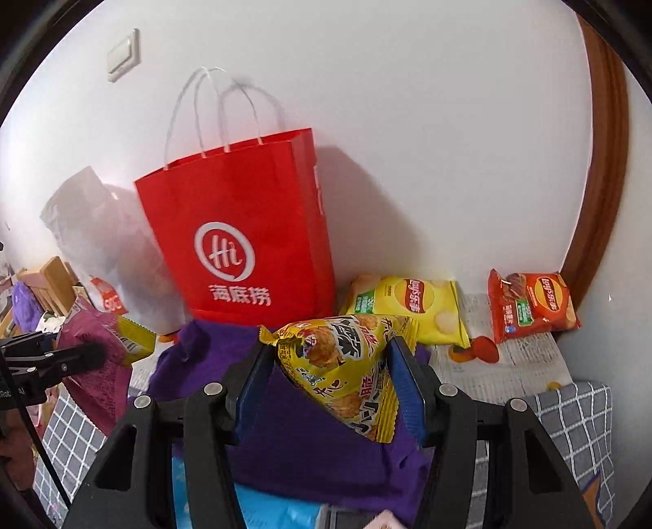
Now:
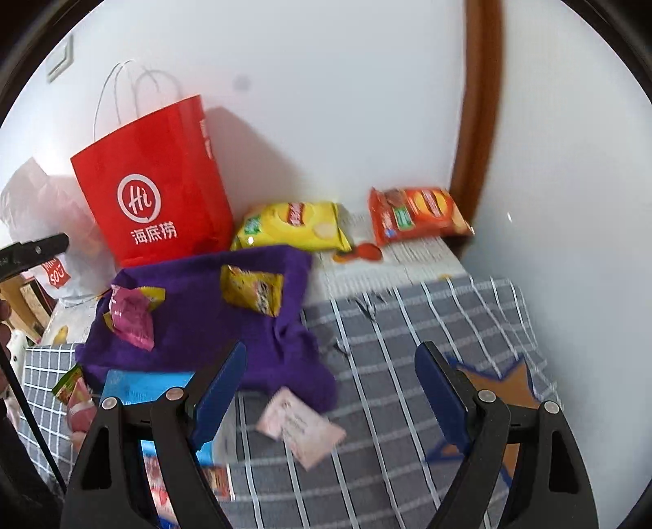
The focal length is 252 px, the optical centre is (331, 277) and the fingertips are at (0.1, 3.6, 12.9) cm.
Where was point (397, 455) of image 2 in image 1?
out of view
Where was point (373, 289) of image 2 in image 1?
[488, 398]
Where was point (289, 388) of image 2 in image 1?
[393, 513]
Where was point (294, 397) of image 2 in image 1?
[397, 522]
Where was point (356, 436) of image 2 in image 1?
out of view
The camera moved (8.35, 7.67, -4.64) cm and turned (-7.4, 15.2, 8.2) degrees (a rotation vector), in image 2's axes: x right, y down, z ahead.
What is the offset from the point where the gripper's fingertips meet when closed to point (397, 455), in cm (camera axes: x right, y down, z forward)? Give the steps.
Same point in image 1: out of view, so can't triangulate
Depth ~ 18.7 cm
Right of the camera ~ 6.2 cm
Down from the camera ~ 16.7 cm
Offset = (right, down, depth) - fingertips = (6.2, 16.7, 18.7) - (0.1, 3.6, 12.9) = (6.1, 13.1, 5.8) cm
Between the fingers? no
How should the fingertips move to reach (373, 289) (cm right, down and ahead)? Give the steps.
Same point in image 1: (488, 398)
Lens distortion: too large to triangulate
Depth ~ 34.2 cm
Right of the camera ~ 5.8 cm
Down from the camera ~ 1.8 cm
Offset = (right, down, depth) - fingertips = (5.8, 1.8, 34.2) - (0.1, 3.6, 12.9) = (5.7, -1.8, 21.3) cm
Between the fingers? no
